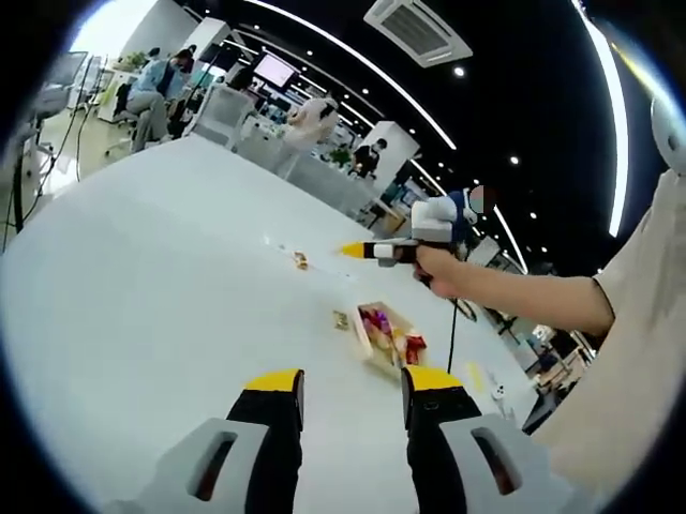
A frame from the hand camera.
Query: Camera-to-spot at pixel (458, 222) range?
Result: About 334 millimeters
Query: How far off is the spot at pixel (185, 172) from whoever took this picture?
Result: About 454 millimeters
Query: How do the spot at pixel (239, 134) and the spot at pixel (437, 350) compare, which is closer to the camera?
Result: The spot at pixel (437, 350)
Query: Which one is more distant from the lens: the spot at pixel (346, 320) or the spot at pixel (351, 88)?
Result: The spot at pixel (351, 88)
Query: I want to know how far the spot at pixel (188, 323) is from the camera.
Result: About 217 millimeters
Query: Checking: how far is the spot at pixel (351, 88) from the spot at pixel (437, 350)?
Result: About 5951 millimeters
